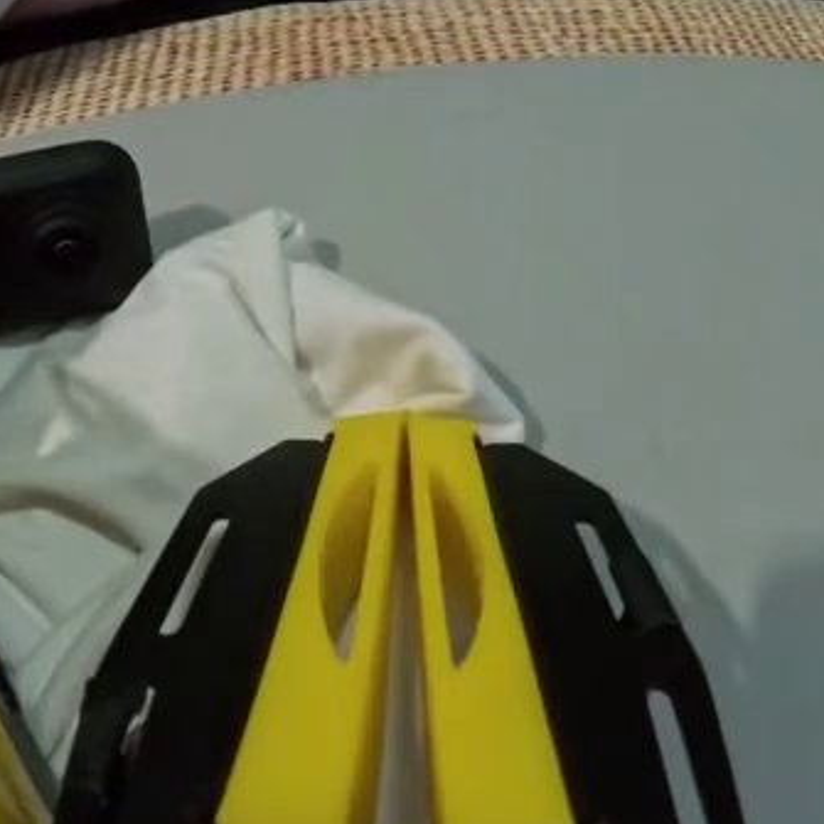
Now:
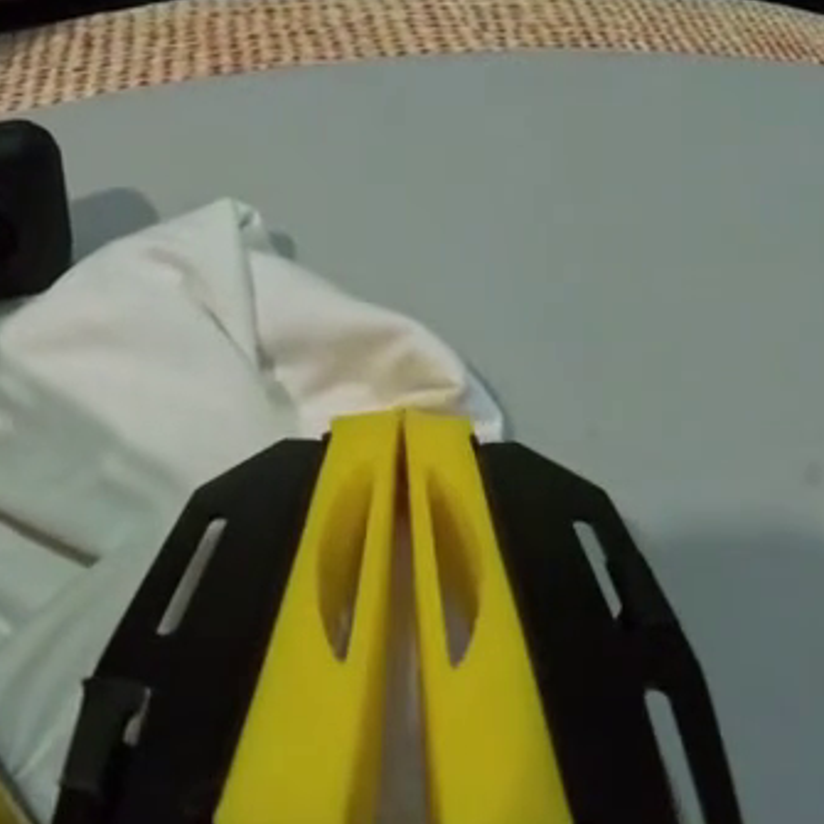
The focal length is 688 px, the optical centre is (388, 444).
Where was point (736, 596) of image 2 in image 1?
[795, 621]
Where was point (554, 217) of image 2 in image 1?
[628, 225]
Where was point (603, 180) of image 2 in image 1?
[681, 188]
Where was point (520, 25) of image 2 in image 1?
[601, 31]
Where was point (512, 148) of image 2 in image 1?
[588, 155]
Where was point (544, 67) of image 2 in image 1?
[625, 73]
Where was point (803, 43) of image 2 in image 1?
out of view
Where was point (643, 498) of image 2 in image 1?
[703, 514]
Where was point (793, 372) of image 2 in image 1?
out of view
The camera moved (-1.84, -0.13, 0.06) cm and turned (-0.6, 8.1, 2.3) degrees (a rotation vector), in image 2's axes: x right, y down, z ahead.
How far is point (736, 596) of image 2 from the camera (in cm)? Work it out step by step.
Same point in image 1: (795, 621)
Lens distortion: too large to triangulate
Depth ≈ 29.2 cm
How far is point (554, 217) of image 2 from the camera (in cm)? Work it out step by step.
Same point in image 1: (628, 225)
Lens distortion: too large to triangulate
Depth ≈ 38.3 cm
